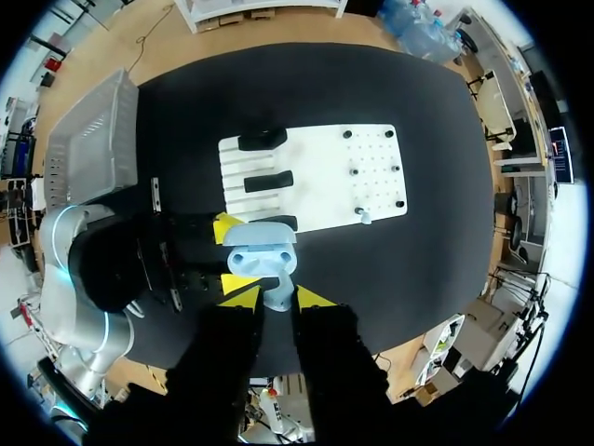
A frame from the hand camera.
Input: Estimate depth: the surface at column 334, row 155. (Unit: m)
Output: Roughly 0.285 m from the viewpoint.
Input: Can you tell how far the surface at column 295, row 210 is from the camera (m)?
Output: It's about 0.290 m away.
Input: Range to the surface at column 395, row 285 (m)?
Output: 0.334 m or so.
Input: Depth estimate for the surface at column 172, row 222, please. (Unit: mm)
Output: Depth: 140 mm.
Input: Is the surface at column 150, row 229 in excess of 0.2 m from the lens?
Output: No.
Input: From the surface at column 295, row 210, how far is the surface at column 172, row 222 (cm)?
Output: My estimate is 18.1 cm.
